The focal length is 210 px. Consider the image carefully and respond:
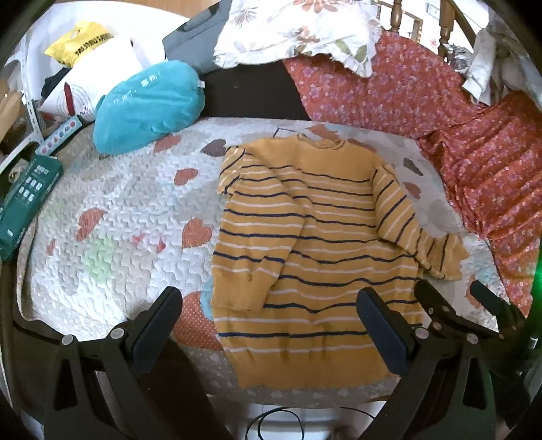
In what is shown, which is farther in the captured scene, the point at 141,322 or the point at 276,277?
the point at 276,277

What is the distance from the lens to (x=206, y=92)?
567 millimetres

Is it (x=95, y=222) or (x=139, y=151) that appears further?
(x=139, y=151)

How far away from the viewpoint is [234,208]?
336mm

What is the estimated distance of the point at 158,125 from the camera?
0.468 metres

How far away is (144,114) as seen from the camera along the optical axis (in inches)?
16.90

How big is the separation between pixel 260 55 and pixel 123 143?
1.446 feet

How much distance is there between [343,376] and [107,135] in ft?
2.392

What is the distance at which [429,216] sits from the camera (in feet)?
1.260

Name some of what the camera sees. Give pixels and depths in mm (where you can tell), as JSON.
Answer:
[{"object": "green box", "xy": [26, 202]}, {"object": "white floral cloth", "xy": [298, 30]}, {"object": "teal pillow", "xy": [148, 105], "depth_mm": 426}]

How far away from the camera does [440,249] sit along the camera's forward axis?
0.971 feet

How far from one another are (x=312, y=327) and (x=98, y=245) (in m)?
0.393

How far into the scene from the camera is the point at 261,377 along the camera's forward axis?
0.687 ft

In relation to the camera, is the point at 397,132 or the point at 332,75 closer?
the point at 332,75

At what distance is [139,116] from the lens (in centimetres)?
42.4

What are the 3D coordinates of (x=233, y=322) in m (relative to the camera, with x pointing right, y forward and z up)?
(-0.044, 0.239, -0.119)

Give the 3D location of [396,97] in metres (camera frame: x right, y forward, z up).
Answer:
(0.412, 0.482, 0.420)

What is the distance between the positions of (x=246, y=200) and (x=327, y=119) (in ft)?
1.545
